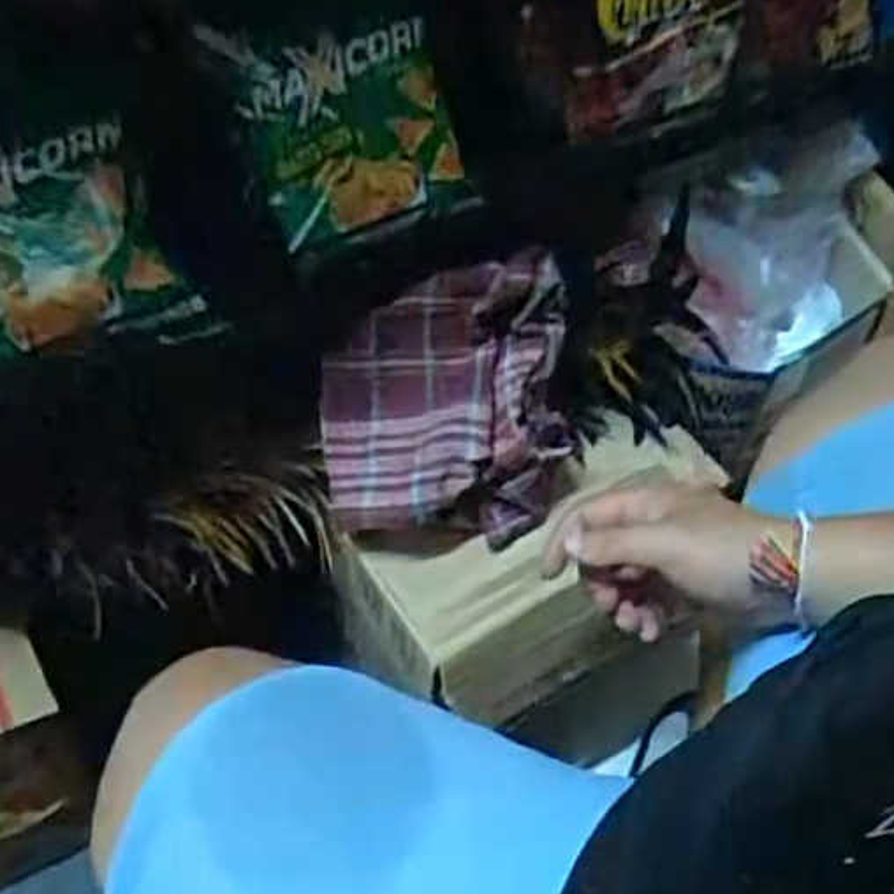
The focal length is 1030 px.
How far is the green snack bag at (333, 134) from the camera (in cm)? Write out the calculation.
Edges: (218, 28), (294, 255)
Physical span ≈ 13.0 cm
Apparent span = √((294 - 218)² + (255 - 28)²) = 239 px
Depth = focal length · physical span / apparent span = 1030 · 13.0 / 239 = 56.0 cm
